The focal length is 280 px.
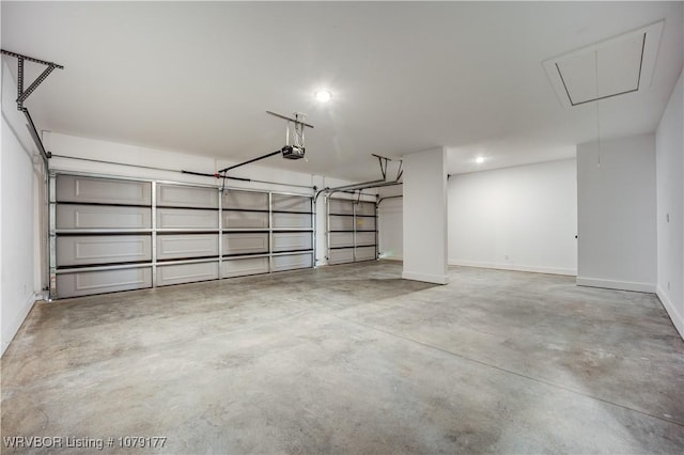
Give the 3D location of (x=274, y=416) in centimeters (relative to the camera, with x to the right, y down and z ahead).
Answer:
(-39, 108, 163)

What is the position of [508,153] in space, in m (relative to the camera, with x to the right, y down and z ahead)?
(3.41, -1.52, 5.84)

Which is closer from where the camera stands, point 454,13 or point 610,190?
point 454,13

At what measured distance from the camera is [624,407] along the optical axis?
169 centimetres

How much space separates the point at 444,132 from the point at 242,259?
4984mm

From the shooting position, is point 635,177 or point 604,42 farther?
point 635,177

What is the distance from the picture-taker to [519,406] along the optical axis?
171 centimetres

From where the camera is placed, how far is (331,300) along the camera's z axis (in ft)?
14.0

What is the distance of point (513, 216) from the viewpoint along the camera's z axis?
7176 mm

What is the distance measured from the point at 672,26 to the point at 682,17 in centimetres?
8

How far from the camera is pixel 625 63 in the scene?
2.64 meters

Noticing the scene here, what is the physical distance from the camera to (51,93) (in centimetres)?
318

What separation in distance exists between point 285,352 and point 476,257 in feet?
22.3

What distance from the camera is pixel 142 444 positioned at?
4.63 ft

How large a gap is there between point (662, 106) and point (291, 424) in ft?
18.1

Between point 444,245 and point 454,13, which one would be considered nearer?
point 454,13

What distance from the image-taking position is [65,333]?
292 centimetres

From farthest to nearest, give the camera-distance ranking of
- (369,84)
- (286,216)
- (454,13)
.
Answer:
1. (286,216)
2. (369,84)
3. (454,13)

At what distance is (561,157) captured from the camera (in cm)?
627

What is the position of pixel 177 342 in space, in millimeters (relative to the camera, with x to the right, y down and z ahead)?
(-1552, 1087, 2691)

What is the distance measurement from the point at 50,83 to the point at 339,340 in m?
3.96

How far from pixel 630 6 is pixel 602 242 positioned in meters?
4.44

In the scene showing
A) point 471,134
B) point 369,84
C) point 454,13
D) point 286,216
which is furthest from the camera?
point 286,216
